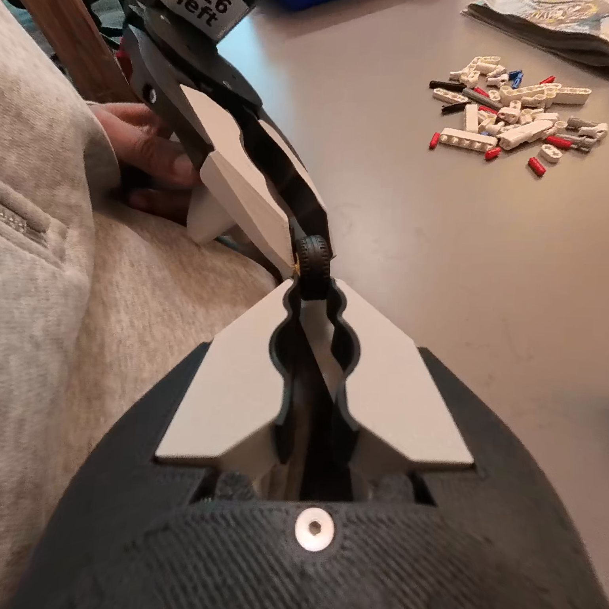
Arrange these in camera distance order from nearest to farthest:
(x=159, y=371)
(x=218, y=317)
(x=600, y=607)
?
(x=600, y=607)
(x=159, y=371)
(x=218, y=317)

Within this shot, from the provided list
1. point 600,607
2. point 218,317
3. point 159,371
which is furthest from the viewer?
point 218,317

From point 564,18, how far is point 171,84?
0.366 metres

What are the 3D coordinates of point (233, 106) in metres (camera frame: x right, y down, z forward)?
(-0.040, -0.114, 0.187)

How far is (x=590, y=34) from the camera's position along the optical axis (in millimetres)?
256

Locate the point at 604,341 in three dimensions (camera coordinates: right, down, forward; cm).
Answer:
(14.2, 1.8, 14.4)

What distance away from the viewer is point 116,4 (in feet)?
6.470

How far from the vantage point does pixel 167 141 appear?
174 mm

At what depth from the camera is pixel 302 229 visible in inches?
6.87

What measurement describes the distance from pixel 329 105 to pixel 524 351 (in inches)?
10.17

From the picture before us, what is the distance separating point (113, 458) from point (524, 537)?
76 millimetres

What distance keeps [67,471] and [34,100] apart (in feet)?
0.375

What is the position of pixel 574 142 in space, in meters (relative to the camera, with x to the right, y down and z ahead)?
(0.186, -0.111, 0.213)

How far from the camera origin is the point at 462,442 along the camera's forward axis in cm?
6.5

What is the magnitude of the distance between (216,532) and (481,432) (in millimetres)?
56

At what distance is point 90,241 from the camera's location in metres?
0.117

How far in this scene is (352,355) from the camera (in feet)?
0.317

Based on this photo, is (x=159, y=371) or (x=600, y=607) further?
(x=159, y=371)

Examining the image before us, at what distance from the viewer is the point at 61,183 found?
110 mm

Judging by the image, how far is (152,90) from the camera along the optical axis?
5.81 inches

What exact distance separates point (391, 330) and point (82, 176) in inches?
4.84

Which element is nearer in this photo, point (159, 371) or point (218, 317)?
point (159, 371)
